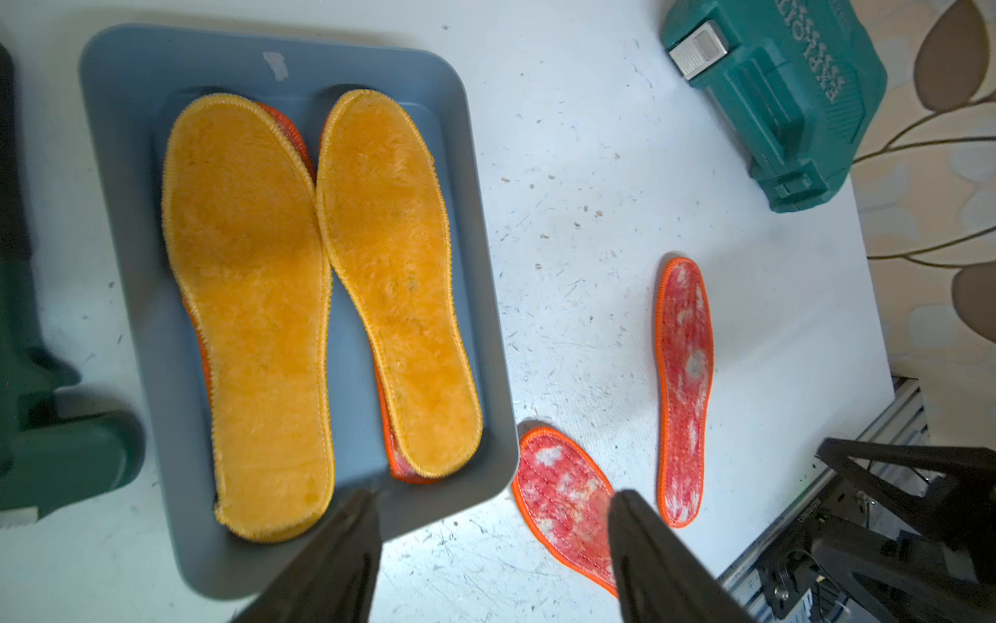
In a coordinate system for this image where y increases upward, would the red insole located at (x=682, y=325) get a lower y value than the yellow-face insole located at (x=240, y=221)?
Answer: yes
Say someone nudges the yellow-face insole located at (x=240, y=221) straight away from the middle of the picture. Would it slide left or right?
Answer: left
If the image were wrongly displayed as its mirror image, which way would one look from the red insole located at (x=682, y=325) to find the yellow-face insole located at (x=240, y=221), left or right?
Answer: right
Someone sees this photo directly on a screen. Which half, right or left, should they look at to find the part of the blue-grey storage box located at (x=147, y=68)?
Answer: left
